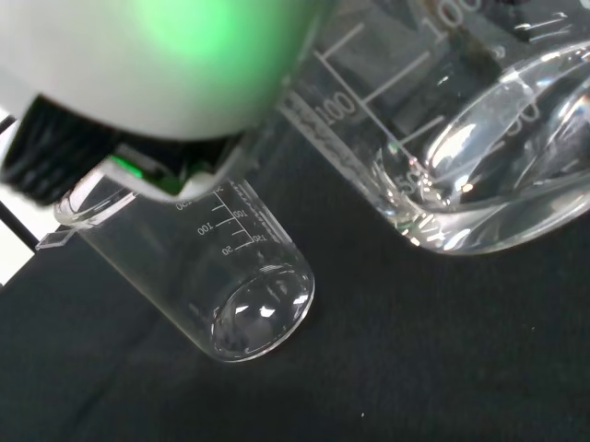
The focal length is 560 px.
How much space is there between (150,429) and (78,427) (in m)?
0.054

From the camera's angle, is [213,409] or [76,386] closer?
[213,409]

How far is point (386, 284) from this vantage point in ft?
0.744

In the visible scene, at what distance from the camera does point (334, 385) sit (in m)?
0.205

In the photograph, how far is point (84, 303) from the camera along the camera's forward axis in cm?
37.2

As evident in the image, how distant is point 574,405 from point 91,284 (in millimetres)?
318

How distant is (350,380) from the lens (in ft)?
0.664

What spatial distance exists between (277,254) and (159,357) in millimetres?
81

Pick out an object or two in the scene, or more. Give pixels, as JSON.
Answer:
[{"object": "held beaker", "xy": [478, 137]}]

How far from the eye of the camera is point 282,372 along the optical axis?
225 mm

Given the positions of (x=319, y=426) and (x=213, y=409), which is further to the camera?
(x=213, y=409)

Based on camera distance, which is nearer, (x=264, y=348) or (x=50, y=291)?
(x=264, y=348)

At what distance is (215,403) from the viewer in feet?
0.768

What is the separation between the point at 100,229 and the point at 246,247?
2.73 inches

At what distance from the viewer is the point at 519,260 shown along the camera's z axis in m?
0.199

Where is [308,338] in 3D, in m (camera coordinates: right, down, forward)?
(0.004, 0.048, 0.230)

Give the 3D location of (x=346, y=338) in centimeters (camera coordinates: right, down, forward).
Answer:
(1.9, 4.5, 21.8)

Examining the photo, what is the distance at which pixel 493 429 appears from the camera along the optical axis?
6.36 inches
